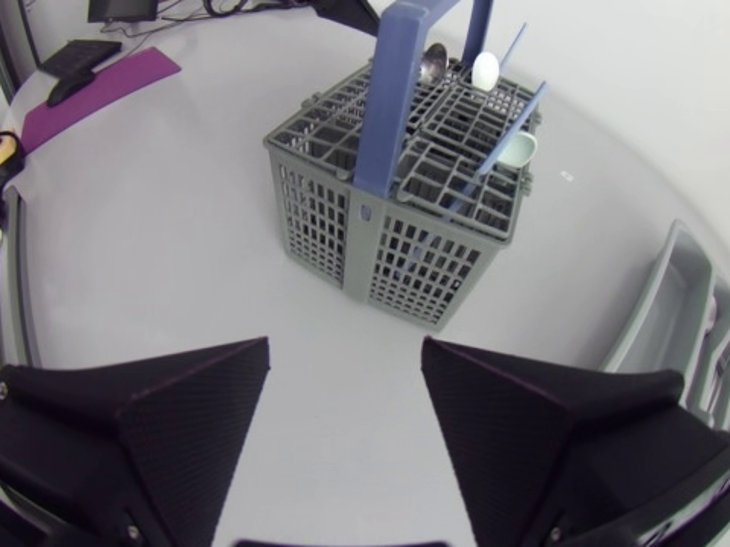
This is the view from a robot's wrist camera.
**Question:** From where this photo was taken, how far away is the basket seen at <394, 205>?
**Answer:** 18.0cm

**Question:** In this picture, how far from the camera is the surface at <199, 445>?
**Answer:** 6.6cm

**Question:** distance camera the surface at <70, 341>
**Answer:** 21.5cm

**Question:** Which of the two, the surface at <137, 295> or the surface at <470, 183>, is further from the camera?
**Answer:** the surface at <137, 295>

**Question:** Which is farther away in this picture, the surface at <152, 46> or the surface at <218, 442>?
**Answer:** the surface at <152, 46>

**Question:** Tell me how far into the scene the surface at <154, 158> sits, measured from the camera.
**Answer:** 34.4cm

